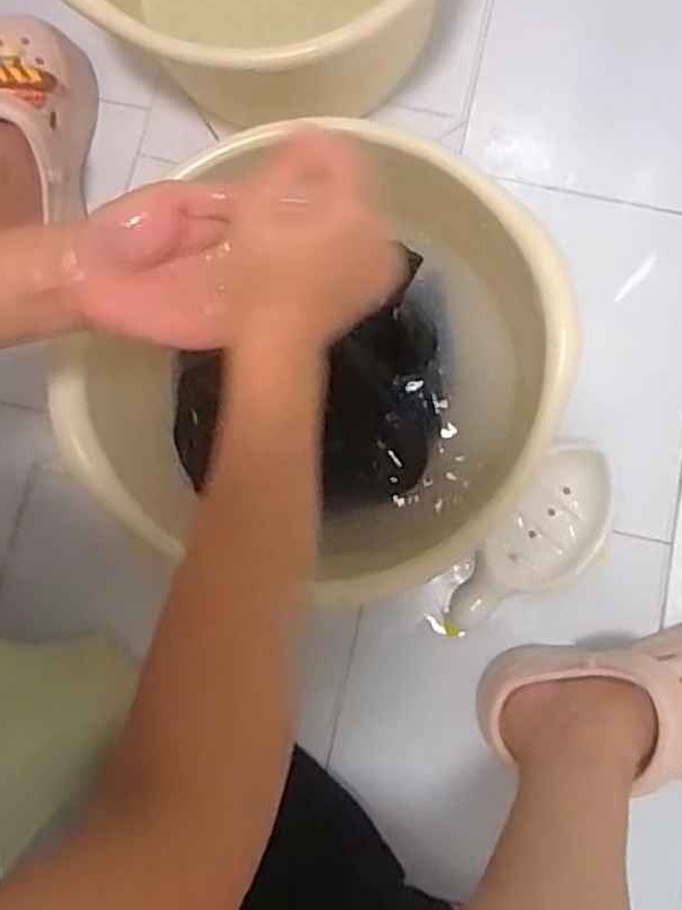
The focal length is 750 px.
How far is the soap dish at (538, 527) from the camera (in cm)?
61.3
